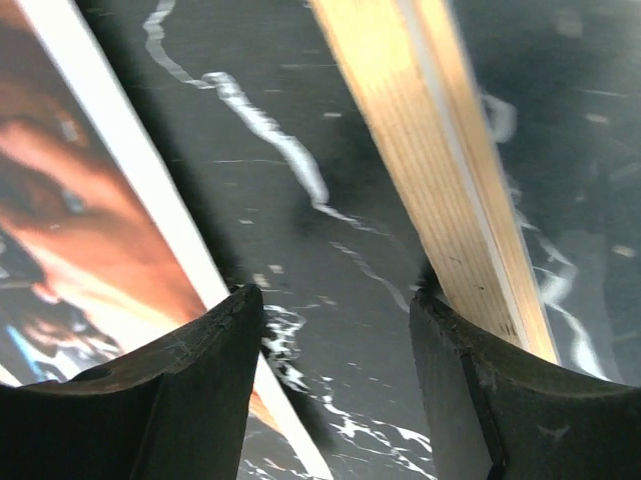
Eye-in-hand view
**How far does the camera sit from the point at (453, 27), in centimetres?**
9.1 cm.

**How far does the camera sit from the point at (392, 119), in centimetres?**
10.4 cm.

**How far does the camera sit from the point at (334, 129), in centimetres?**
11.8 cm.

**How far does the camera sit from the point at (160, 185), in centimetres?**
15.1 cm.

